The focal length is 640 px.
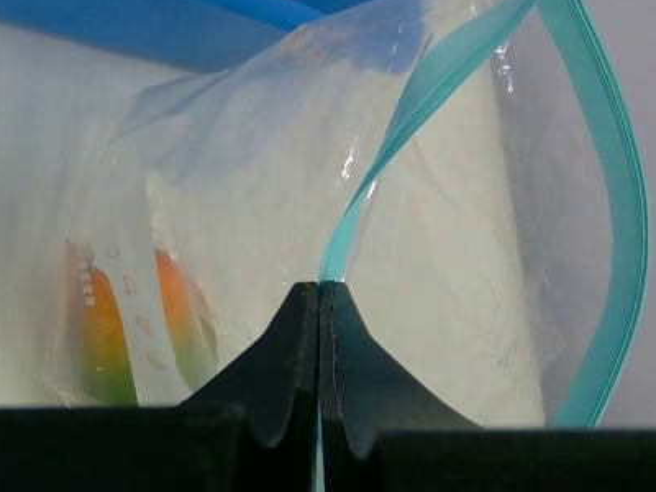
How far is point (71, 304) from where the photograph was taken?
31.8 cm

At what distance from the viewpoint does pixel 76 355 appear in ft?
1.025

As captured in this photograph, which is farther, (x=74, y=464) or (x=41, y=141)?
(x=41, y=141)

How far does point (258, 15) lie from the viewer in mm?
283

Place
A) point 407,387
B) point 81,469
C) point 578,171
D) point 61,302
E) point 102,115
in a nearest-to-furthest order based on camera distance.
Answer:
point 81,469, point 407,387, point 61,302, point 102,115, point 578,171

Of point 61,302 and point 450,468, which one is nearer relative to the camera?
point 450,468

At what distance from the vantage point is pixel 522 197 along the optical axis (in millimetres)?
789

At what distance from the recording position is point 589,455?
3.4 cm

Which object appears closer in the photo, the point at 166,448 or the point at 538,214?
the point at 166,448

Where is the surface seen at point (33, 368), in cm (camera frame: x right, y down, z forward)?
(-14.0, 5.8, 30.2)

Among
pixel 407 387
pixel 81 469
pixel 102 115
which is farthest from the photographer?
pixel 102 115

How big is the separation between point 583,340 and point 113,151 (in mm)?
596

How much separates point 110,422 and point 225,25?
31.1 centimetres

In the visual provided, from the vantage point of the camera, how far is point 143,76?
378mm

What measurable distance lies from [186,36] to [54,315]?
160mm

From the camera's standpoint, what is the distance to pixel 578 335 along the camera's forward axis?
0.751 metres

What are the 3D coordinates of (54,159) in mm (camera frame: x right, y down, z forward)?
(-142, -45, 327)

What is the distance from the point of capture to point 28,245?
309 mm

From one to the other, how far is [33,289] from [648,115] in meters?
0.665

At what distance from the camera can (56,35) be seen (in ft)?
1.090

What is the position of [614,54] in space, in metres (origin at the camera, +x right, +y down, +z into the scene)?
(0.332, -0.222, 0.737)

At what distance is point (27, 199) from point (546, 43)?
2.195ft

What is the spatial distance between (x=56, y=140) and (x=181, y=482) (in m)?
0.333
